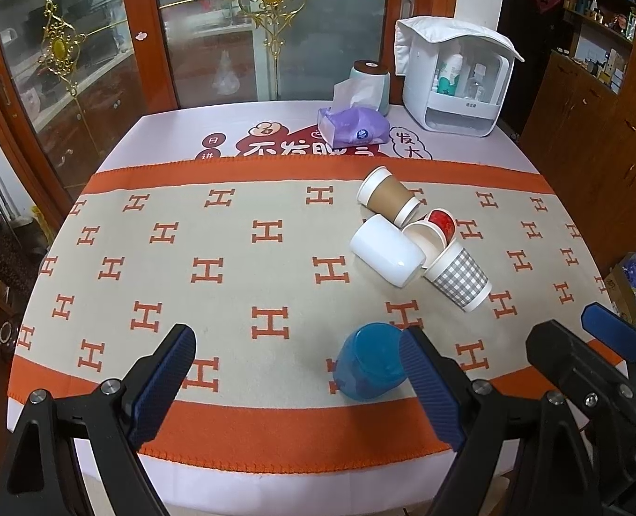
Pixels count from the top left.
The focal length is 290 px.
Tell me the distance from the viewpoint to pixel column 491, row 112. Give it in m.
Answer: It's 0.610 m away.
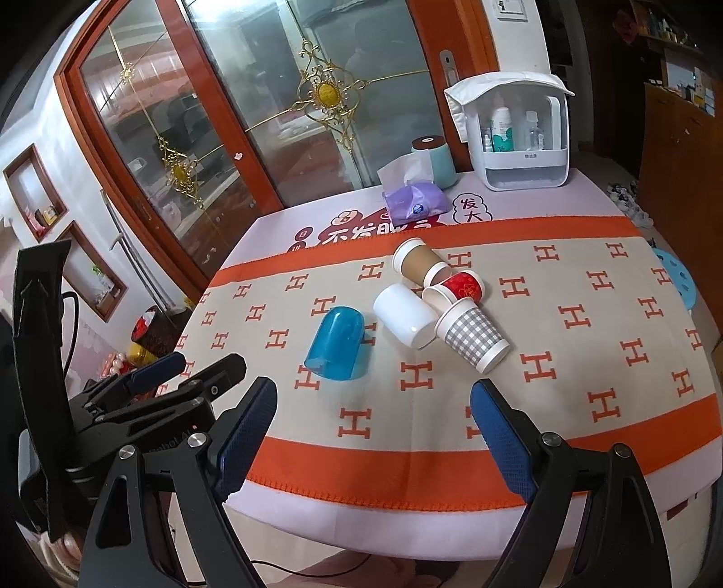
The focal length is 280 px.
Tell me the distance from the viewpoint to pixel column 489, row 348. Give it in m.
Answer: It's 0.323 m away.
